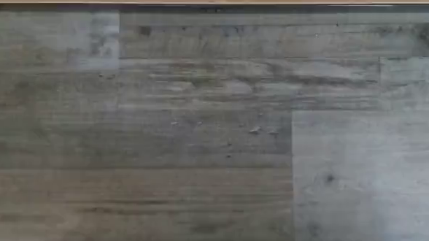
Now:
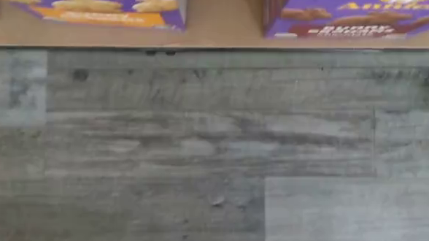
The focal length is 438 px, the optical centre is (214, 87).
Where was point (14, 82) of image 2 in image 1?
[94, 37]
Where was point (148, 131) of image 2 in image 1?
[198, 74]
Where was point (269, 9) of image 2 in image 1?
out of view
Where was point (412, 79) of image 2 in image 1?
[410, 33]
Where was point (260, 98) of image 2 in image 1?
[287, 48]
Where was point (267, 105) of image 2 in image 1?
[293, 54]
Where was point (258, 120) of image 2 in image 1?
[286, 65]
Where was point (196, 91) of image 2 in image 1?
[236, 43]
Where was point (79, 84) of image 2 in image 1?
[144, 38]
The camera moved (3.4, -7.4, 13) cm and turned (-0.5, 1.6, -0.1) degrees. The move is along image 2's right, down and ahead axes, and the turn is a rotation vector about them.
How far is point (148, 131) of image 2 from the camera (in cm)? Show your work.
Same point in image 1: (198, 74)
Lens distortion: small
With the camera's turn undone = (198, 74) rotated by (0.5, -1.6, 0.1) degrees = (186, 70)
Shift in y = 70 - 131 = -61 px
Pixels from centre = 70 - 87 = -17 px
Depth = (focal length × move down - pixels from centre × move ahead) / shift = (438 × (-7.4) - (-17) × 13) / (-61) = (-3241.2 - (-221)) / (-61) = -3020.2 / (-61) = 49.5 cm
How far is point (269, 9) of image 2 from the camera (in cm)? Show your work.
Same point in image 1: out of view, so can't triangulate
Depth by eye ≈ 38.3 cm
